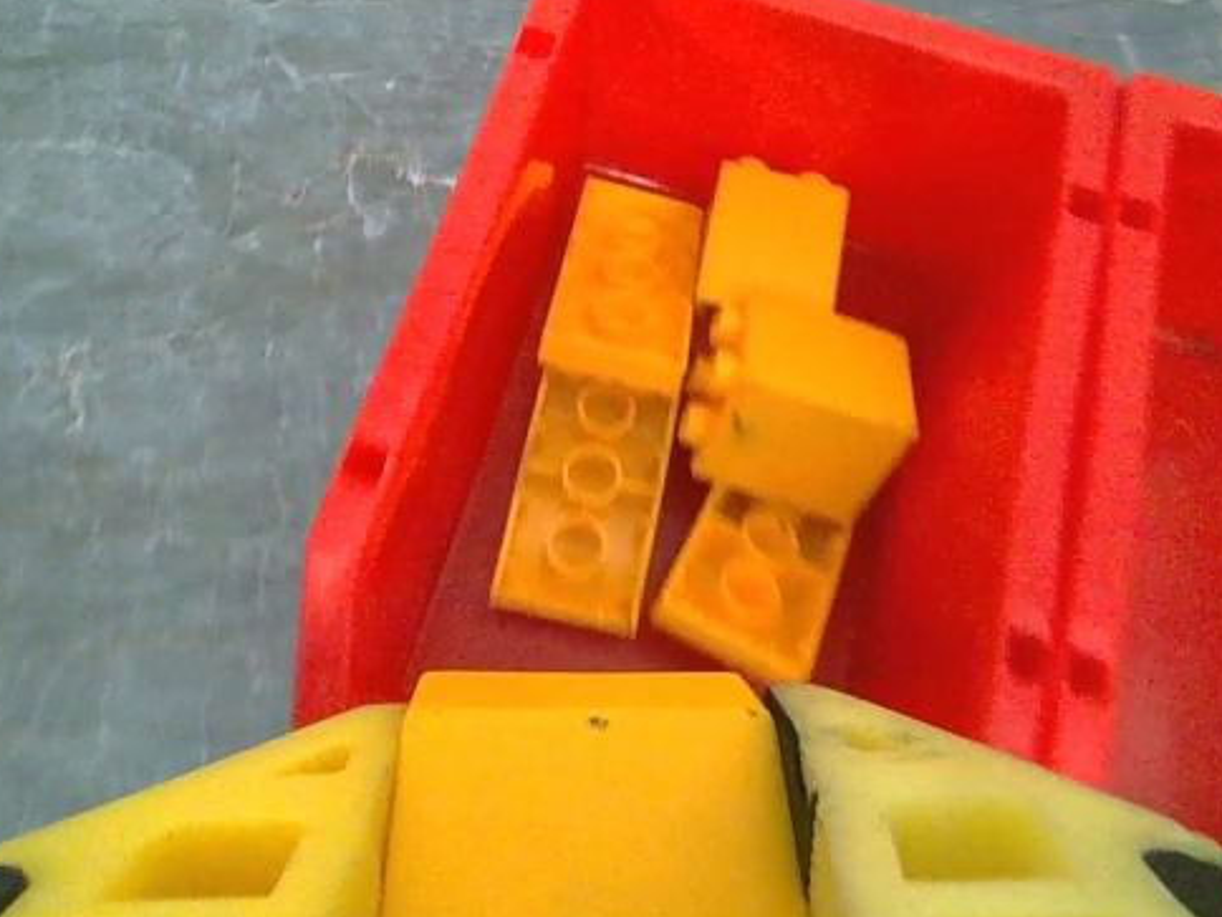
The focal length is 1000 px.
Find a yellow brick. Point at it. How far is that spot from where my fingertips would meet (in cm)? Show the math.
Where the fingertips would meet: at (608, 746), depth ≈ 9.4 cm
Yellow brick: at (773, 236), depth ≈ 23.3 cm
Ahead = object depth − fingertip depth = 23.3 − 9.4 = 13.9 cm
Right of the fingertips ≈ 4.1 cm
Down from the fingertips ≈ -6.8 cm
Total distance = √(ahead² + right² + down²) = √(13.9² + 4.1² + (-6.8)²) = 16.0 cm
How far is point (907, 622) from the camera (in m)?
0.20
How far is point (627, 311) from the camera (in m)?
0.23
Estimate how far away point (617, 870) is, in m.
0.07
